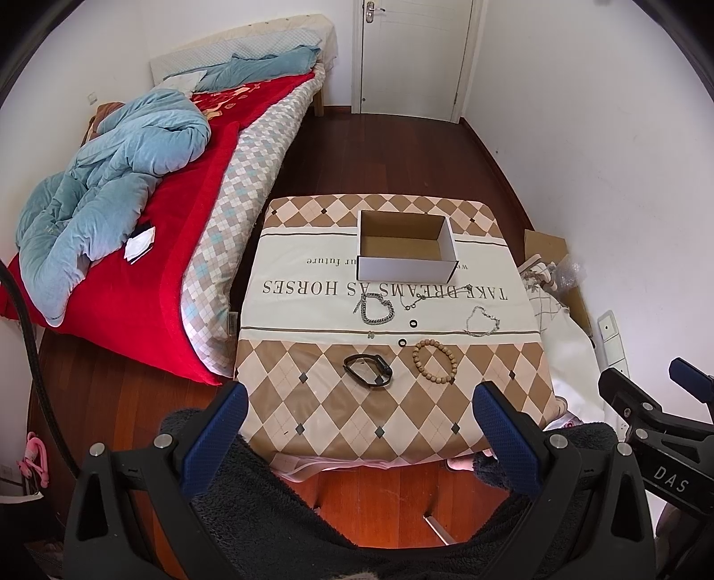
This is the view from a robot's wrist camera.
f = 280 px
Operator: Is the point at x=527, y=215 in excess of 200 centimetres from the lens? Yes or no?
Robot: No.
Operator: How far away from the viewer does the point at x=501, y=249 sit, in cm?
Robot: Approximately 56.9 centimetres.
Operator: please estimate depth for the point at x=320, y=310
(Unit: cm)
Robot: Approximately 47.9 centimetres.
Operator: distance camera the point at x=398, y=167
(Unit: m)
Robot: Approximately 1.468 metres.
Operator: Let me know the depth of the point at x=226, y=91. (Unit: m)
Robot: Approximately 1.189 metres.
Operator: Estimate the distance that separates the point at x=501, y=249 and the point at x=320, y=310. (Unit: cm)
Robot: Approximately 43.3 centimetres.
